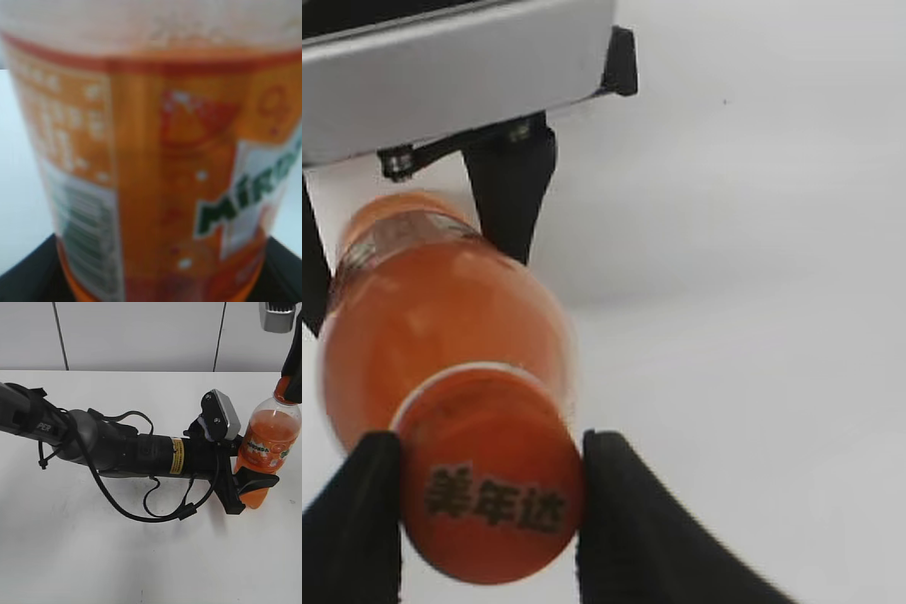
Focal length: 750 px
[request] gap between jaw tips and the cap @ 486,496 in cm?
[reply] 1.5 cm.
